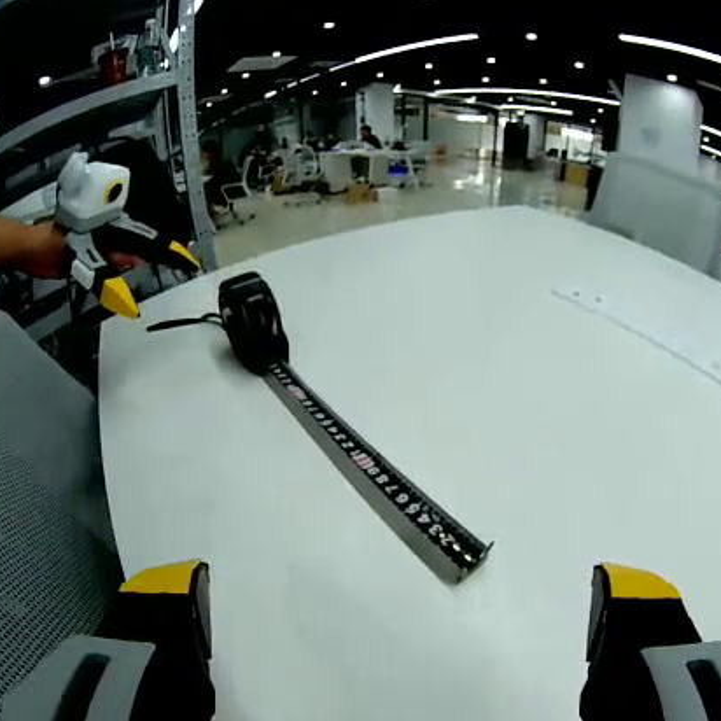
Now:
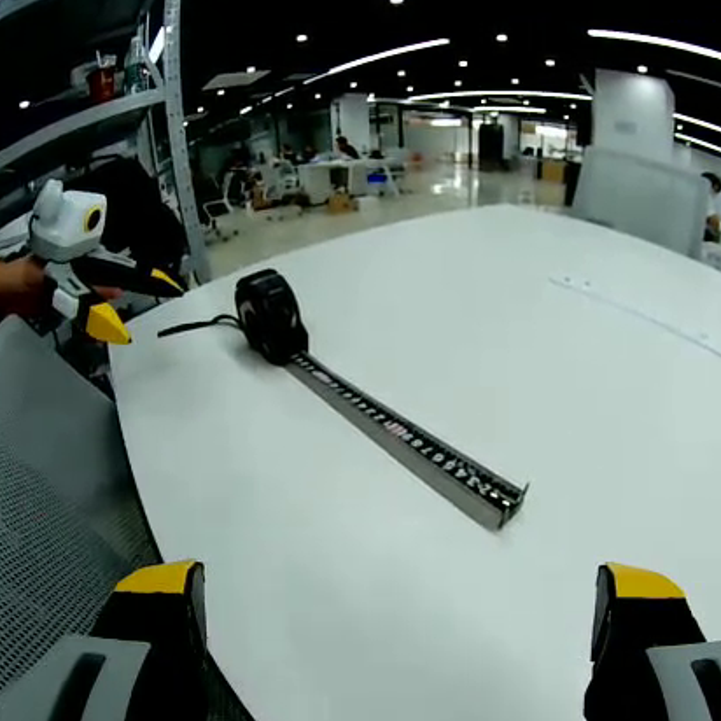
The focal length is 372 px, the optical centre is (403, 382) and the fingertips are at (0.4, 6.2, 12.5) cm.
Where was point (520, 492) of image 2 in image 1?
[484, 548]
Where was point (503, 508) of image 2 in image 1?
[462, 564]
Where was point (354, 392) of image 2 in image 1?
[327, 413]
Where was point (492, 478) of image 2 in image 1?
[456, 529]
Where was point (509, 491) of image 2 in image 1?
[472, 545]
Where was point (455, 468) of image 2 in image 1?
[419, 512]
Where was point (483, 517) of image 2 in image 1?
[442, 569]
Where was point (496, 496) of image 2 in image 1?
[458, 549]
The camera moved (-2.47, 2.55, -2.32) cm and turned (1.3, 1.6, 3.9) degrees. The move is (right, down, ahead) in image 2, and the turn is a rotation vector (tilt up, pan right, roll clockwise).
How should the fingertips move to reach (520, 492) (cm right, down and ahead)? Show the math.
Match in image 1: (484, 548)
Lens distortion: too large to triangulate
Estimated depth ≈ 20.8 cm
Right of the camera ≈ 7.0 cm
Down from the camera ≈ 6.6 cm
Offset = (right, down, depth) - fingertips = (7.0, 6.6, 20.8) - (0.4, 6.2, 12.5) = (6.6, 0.4, 8.3) cm
Would closing now pinch that exact spot? no
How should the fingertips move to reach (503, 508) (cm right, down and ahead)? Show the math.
Match in image 1: (462, 564)
Lens distortion: too large to triangulate
Estimated depth ≈ 20.2 cm
Right of the camera ≈ 5.8 cm
Down from the camera ≈ 7.3 cm
Offset = (right, down, depth) - fingertips = (5.8, 7.3, 20.2) - (0.4, 6.2, 12.5) = (5.4, 1.1, 7.7) cm
Would closing now pinch that exact spot? no
